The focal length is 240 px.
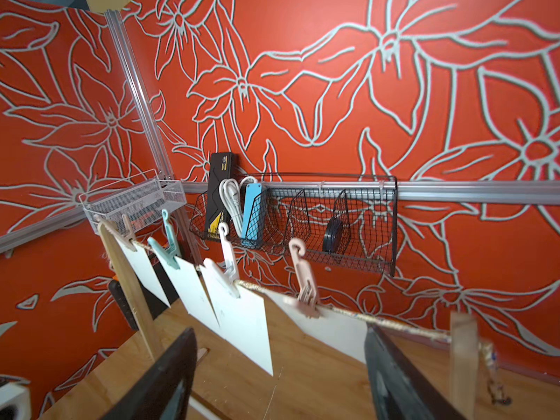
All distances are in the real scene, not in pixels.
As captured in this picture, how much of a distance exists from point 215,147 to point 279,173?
0.24 meters

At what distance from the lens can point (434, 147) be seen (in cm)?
45.6

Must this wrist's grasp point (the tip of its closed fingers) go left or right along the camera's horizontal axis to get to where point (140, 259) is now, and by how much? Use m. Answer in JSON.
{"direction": "left", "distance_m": 0.244}

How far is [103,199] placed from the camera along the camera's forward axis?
755mm

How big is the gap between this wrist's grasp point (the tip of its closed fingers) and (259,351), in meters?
0.24

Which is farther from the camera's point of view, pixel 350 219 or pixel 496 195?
pixel 350 219

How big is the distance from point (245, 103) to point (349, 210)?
0.38 meters

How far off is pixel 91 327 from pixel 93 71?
75.2cm

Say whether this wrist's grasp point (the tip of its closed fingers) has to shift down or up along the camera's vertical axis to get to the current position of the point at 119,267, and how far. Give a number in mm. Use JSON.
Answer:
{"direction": "down", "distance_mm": 57}

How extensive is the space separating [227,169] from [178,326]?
0.54m

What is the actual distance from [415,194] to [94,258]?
3.068 feet

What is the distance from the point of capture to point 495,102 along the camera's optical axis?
0.39m

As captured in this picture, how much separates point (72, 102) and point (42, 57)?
0.11 meters

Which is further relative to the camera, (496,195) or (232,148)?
(232,148)

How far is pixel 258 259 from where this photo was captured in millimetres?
875

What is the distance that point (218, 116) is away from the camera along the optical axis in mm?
696

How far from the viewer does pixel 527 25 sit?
0.34 m

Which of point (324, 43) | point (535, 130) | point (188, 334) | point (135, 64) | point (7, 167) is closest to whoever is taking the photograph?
point (188, 334)

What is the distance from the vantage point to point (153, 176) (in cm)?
90.6

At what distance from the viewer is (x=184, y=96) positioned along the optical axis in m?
0.73

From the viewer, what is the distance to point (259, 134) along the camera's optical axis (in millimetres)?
649

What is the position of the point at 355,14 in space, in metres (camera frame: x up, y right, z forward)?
(0.345, 0.142, 0.435)

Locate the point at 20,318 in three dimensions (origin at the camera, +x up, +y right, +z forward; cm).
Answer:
(-26.7, -68.3, 63.0)

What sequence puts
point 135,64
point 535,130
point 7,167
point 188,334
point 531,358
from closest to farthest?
point 188,334 → point 535,130 → point 531,358 → point 7,167 → point 135,64

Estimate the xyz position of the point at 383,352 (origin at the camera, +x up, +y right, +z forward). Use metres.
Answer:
(-0.045, 0.035, 0.081)

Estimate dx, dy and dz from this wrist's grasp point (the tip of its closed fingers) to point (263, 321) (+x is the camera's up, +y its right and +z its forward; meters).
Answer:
(-0.064, -0.020, 0.163)
